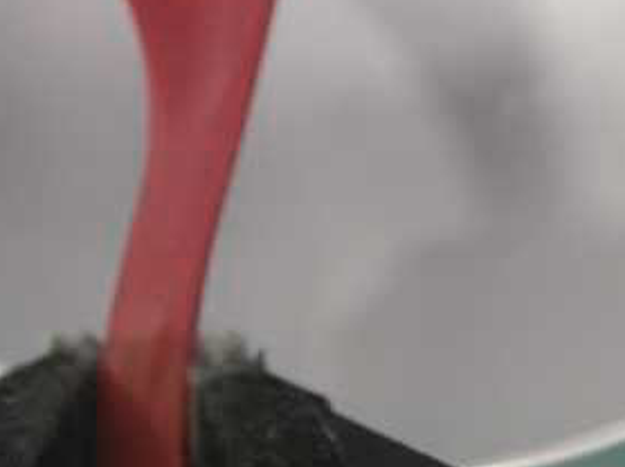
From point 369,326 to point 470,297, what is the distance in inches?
0.55

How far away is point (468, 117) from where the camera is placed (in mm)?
210

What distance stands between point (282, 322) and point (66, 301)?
0.03m

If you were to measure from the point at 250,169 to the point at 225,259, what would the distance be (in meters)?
0.01

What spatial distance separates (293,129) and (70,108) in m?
0.03

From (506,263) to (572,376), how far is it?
22 millimetres

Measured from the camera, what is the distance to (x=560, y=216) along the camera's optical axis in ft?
0.65

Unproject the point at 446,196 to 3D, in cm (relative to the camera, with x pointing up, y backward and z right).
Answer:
(0.5, -20.8, 1.9)

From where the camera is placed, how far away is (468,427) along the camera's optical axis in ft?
0.60

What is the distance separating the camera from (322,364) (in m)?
0.20

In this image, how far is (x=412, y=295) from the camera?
202 mm

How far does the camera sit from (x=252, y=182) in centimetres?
21.4

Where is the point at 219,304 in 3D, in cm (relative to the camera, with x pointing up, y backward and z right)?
(-1.0, -20.4, -1.3)

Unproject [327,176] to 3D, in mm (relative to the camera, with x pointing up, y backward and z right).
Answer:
(8, -214, 2)

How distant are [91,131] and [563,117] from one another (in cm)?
6.5

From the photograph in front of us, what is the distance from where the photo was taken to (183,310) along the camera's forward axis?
164mm

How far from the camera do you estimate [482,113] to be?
8.24 inches

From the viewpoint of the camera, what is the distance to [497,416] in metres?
0.18
